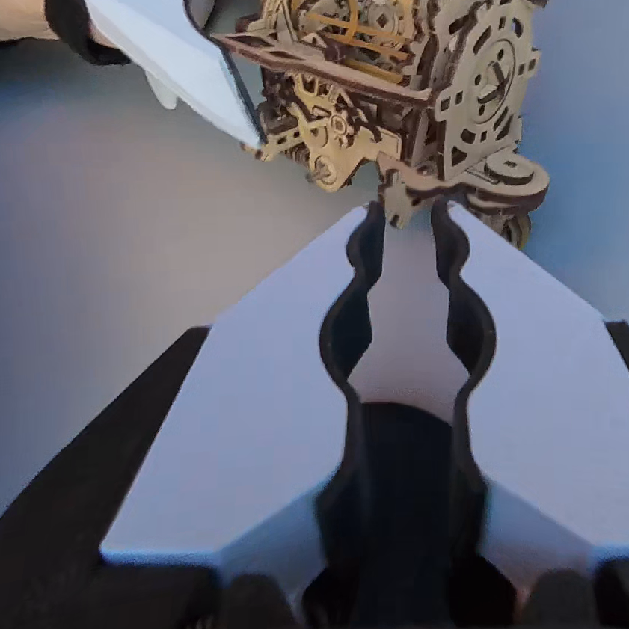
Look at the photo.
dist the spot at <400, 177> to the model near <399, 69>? approx. 2.8 cm
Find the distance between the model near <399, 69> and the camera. approx. 15.3 cm
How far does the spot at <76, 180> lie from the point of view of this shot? approx. 32.0 cm
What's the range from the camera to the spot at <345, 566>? approx. 18.8 cm
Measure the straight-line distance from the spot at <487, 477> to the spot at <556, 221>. approx. 14.7 cm
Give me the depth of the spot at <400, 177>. approx. 15.7 cm
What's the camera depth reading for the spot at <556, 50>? approx. 20.5 cm
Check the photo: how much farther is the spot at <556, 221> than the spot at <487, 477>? approx. 12.2 cm
